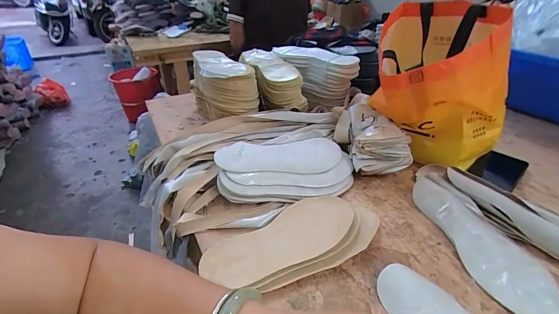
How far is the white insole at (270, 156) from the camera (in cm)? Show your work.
Edge pixels: (214, 161), (341, 154)
Actual span ≈ 23.2 cm
Apparent span = sqrt((341 - 214)^2 + (161 - 154)^2) = 127 px
Focal length ≈ 300 px
Distance from the camera = focal length * actual span / apparent span = 300 * 23.2 / 127 = 54.8 cm
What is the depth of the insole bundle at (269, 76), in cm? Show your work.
Edge pixels: (241, 54), (306, 110)
Actual span ≈ 21.5 cm
Apparent span = sqrt((306 - 241)^2 + (110 - 54)^2) = 86 px
Distance from the camera = focal length * actual span / apparent span = 300 * 21.5 / 86 = 75.0 cm
